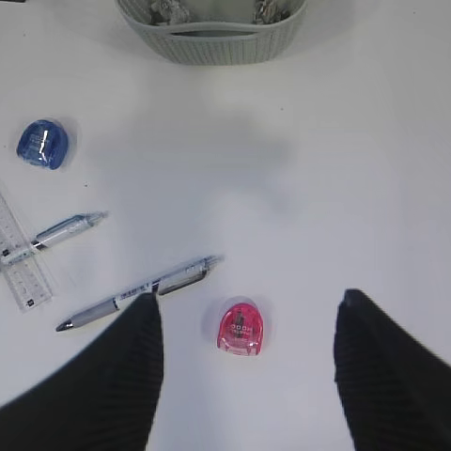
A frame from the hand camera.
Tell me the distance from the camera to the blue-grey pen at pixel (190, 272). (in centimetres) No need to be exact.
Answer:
~39 centimetres
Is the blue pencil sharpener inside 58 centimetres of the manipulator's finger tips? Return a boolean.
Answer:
True
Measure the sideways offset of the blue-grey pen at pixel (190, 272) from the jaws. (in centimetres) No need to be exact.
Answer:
4 centimetres to the left
